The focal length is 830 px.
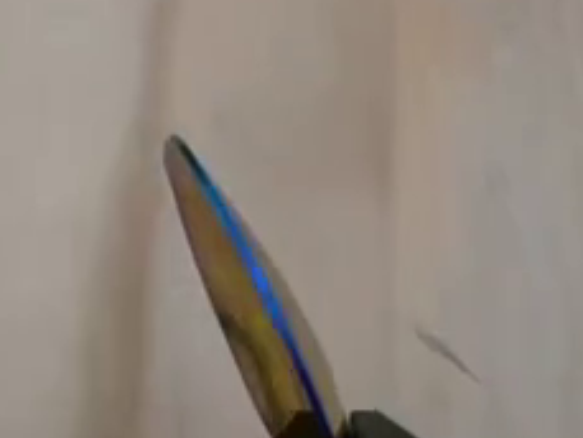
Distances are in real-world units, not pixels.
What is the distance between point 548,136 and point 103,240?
0.092m

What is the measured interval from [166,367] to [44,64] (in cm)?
6.1

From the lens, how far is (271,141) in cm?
15.7

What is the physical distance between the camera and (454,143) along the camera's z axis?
0.166 m

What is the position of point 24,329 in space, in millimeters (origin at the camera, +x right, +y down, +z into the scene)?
(-44, 18, 133)

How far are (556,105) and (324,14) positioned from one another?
52 millimetres

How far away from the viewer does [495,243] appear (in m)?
0.159

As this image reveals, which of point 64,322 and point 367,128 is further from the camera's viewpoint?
point 367,128

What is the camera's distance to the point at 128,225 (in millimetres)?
145

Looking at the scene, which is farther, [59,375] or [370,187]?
[370,187]

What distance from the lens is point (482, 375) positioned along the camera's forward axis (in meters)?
0.148

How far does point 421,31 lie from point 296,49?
2.8 centimetres

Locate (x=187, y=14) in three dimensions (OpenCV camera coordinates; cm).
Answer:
(-2.1, -4.0, 16.4)

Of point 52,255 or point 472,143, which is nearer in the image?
point 52,255

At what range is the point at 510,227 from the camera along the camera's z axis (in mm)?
161

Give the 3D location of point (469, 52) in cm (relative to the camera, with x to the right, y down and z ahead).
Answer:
(3.7, -3.4, 17.6)

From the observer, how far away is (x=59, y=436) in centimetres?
12.7

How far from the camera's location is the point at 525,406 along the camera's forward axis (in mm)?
148

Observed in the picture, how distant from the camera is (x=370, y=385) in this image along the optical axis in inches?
5.61

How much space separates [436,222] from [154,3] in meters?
0.069

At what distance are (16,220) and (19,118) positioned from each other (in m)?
0.020
